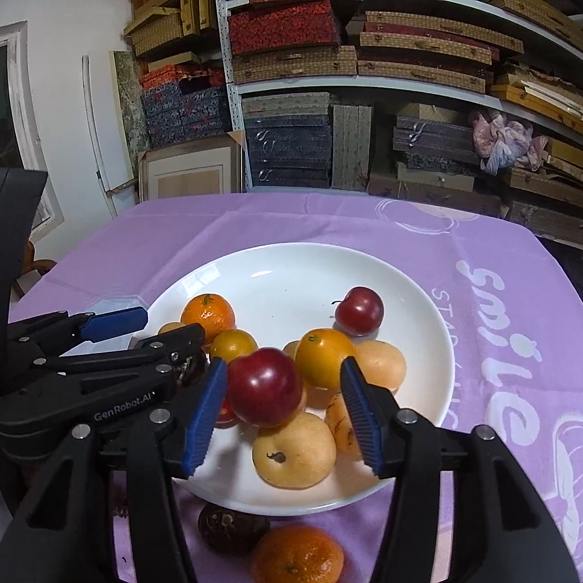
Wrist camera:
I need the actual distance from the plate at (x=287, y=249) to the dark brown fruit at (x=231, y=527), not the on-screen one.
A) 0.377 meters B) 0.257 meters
B
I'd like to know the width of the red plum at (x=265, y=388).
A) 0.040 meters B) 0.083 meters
A
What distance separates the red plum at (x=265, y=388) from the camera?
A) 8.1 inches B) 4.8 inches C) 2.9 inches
B
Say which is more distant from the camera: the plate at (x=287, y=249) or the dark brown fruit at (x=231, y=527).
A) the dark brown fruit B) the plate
B
